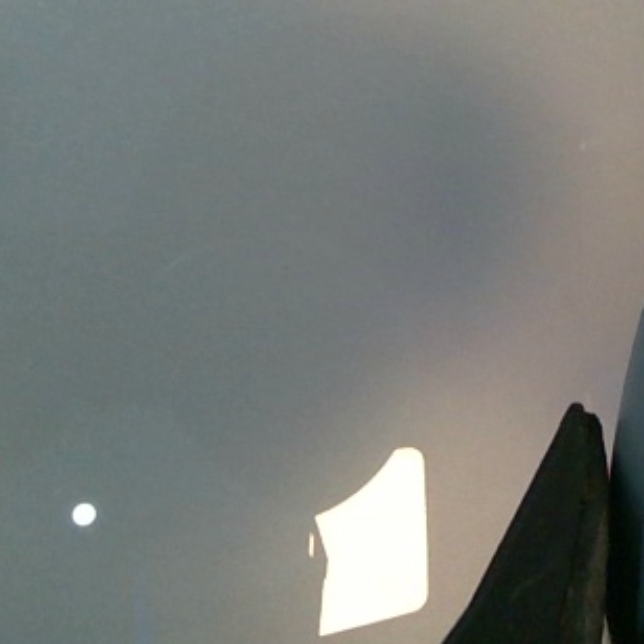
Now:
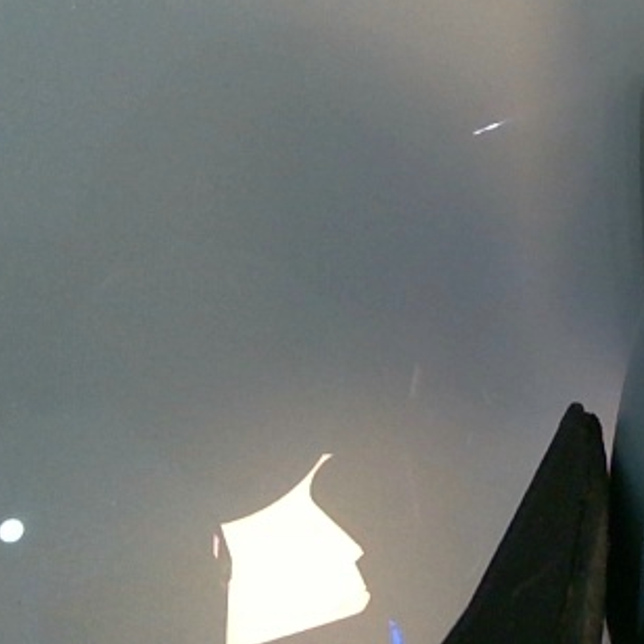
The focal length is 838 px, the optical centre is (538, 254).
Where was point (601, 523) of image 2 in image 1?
on the gripper
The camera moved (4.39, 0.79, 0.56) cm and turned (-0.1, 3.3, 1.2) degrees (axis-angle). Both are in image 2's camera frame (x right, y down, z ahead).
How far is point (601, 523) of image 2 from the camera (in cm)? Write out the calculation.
In image 1: it moves with the camera, so can't triangulate
Depth by eye ≈ 7.9 cm
